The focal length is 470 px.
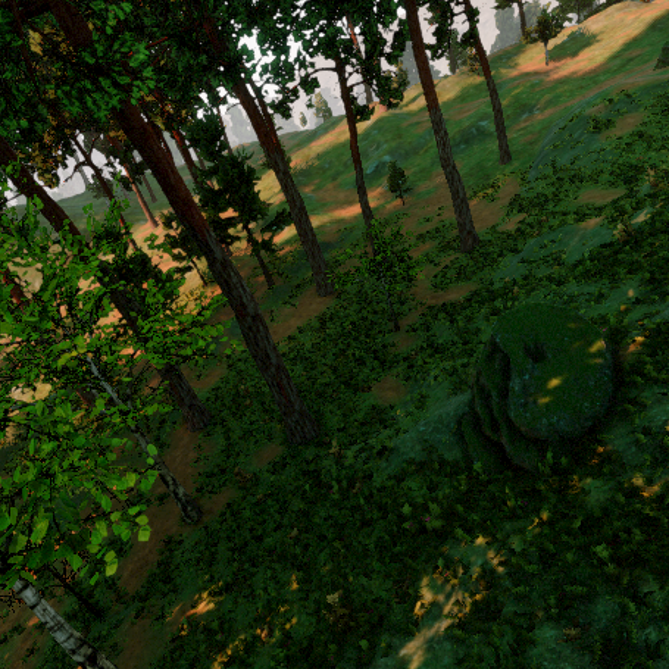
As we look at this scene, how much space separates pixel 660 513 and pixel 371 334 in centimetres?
1726

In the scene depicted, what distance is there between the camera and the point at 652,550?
22.2 ft

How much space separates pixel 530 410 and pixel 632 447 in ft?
6.30

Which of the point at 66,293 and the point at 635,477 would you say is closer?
the point at 635,477

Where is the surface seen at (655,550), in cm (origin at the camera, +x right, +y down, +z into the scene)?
(450, 308, 675)

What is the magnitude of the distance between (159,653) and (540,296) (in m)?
16.4

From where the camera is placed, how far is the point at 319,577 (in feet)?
35.9

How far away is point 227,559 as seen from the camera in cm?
1352

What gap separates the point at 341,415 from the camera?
1903 centimetres

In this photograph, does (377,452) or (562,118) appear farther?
(562,118)

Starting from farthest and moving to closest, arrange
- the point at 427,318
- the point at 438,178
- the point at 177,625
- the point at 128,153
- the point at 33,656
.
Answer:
the point at 438,178 > the point at 128,153 > the point at 427,318 > the point at 33,656 > the point at 177,625

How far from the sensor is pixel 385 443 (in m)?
13.4

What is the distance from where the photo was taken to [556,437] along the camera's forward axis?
9.89 metres

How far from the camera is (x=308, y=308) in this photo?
2959 cm

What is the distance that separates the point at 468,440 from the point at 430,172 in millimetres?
37114

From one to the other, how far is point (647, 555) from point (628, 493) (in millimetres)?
1428

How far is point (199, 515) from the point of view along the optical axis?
16.7 metres

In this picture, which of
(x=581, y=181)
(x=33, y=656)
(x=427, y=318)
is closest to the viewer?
(x=33, y=656)

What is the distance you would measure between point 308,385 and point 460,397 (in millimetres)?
9738

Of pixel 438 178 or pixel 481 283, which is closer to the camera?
pixel 481 283

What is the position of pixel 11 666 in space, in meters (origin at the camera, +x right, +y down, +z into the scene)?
(-11.05, 11.35, 14.51)

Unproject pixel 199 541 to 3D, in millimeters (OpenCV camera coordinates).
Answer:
(-4587, 7023, 15105)

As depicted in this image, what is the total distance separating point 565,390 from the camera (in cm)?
1007
